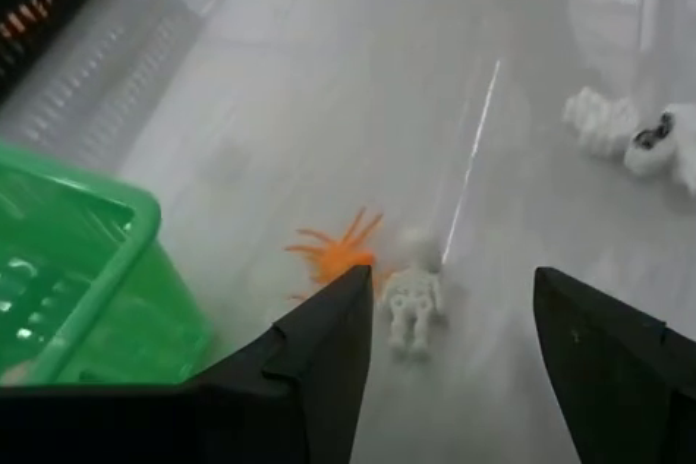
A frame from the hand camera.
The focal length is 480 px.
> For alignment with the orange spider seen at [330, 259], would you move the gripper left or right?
left
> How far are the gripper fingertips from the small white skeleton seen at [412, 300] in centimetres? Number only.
2.3
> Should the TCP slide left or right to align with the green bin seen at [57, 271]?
left
